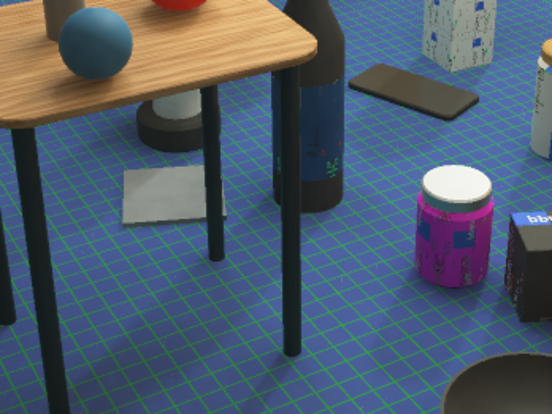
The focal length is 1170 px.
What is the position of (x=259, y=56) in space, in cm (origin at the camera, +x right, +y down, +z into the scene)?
(-1.3, -11.4, 88.1)

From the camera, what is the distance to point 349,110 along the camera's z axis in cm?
143.9

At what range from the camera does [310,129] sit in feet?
3.903

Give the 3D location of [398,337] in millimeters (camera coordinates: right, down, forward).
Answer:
(111, 117, 1070)

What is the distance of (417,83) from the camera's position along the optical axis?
1.481 m

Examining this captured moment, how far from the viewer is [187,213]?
48.75 inches

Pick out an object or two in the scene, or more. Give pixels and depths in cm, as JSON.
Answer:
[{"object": "phone", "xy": [414, 92], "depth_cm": 145.8}, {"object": "jar", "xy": [454, 226], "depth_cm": 108.5}, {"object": "tile", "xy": [165, 197], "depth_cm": 126.5}]

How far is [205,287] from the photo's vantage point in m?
1.138

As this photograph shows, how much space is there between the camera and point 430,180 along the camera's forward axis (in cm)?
110.5

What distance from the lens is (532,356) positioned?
98.5 cm

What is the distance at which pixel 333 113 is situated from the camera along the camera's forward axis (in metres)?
1.191
